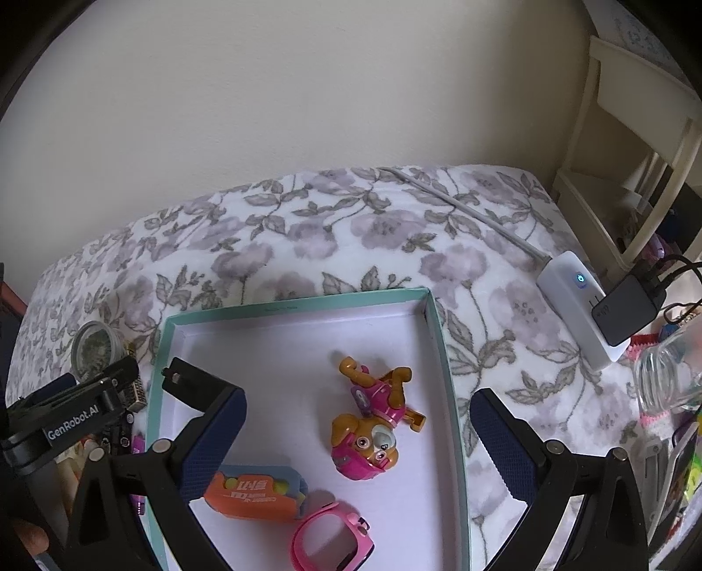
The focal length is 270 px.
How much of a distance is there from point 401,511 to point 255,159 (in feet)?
1.41

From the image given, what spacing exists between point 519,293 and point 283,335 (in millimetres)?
216

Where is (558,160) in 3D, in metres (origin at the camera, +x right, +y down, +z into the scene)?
(0.350, -0.259, 0.315)

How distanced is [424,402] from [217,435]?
0.14 m

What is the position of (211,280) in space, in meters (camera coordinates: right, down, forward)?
(-0.154, -0.031, 0.258)

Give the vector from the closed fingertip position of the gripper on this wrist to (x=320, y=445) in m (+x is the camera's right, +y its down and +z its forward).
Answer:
(-0.026, 0.058, 0.043)

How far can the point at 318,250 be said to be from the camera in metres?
0.26

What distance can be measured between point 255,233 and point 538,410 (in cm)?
32.9

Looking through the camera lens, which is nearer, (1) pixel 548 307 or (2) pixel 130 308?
(1) pixel 548 307

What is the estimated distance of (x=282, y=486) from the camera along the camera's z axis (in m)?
0.14

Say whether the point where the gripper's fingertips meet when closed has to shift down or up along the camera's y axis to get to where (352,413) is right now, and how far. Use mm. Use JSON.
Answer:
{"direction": "down", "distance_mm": 37}

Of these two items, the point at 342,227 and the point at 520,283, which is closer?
the point at 520,283

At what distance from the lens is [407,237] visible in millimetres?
258

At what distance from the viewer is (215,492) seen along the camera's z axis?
13.4 cm

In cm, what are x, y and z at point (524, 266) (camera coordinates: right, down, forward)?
(17.2, -4.4, 23.5)

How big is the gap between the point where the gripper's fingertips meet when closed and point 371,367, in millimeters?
69

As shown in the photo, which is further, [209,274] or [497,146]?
[497,146]

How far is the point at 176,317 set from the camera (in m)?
0.20

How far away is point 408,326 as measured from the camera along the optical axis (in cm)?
21.2

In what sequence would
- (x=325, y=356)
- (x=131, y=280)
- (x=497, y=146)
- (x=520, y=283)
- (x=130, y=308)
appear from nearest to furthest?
(x=325, y=356) < (x=520, y=283) < (x=130, y=308) < (x=131, y=280) < (x=497, y=146)

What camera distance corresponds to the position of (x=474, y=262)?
0.789ft

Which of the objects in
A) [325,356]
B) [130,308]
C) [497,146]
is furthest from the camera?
[497,146]

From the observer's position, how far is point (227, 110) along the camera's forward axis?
25.7 cm

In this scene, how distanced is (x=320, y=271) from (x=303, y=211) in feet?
0.31

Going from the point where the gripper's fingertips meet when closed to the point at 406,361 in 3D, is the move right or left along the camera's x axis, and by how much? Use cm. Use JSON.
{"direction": "right", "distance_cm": 3.7}

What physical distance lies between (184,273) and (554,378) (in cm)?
39.0

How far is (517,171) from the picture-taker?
1.030 ft
